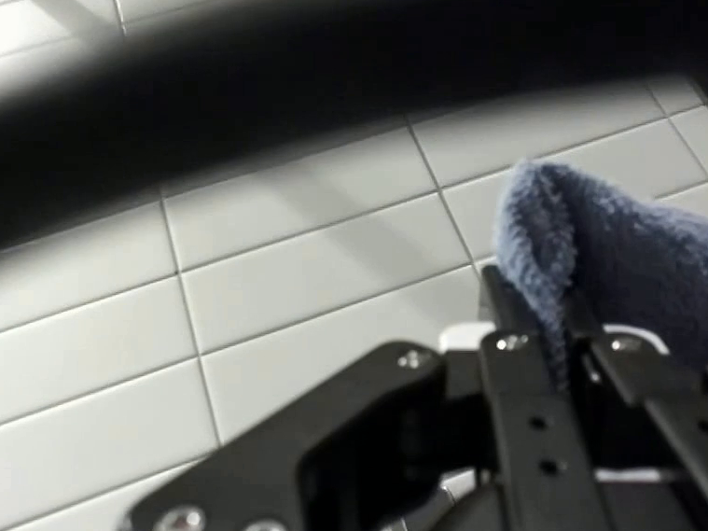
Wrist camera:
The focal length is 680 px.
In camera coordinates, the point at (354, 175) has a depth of 615 mm.
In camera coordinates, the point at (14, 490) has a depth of 525 mm.
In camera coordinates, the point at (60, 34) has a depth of 717 mm.
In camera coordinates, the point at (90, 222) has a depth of 621 mm.
